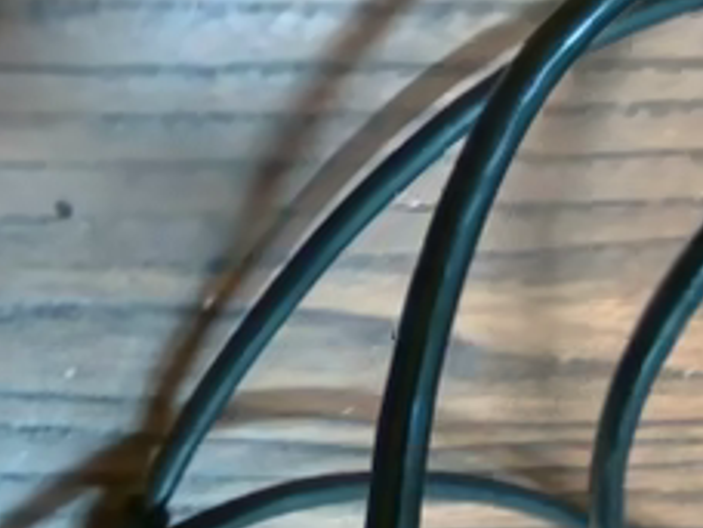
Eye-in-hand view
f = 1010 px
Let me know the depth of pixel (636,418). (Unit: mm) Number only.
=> 149
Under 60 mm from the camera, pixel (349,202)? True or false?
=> False.
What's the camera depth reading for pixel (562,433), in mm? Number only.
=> 154
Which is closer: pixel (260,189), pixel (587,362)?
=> pixel (260,189)
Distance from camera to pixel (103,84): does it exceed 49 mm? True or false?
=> True.
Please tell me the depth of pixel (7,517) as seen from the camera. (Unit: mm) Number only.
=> 130
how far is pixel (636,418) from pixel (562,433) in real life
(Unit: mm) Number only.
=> 12
